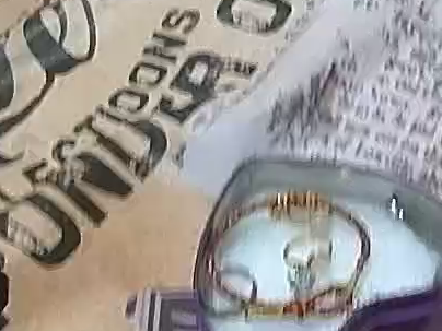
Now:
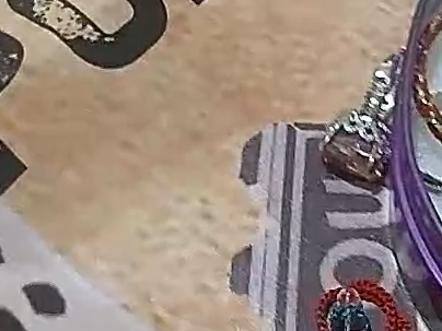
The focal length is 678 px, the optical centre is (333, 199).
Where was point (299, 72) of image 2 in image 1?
[157, 260]
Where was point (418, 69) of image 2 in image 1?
[209, 255]
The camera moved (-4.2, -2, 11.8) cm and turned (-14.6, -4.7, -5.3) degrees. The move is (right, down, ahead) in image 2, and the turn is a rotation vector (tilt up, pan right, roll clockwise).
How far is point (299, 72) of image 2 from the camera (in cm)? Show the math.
In image 1: (157, 260)
Lens distortion: too large to triangulate
Estimated depth ≈ 15.7 cm
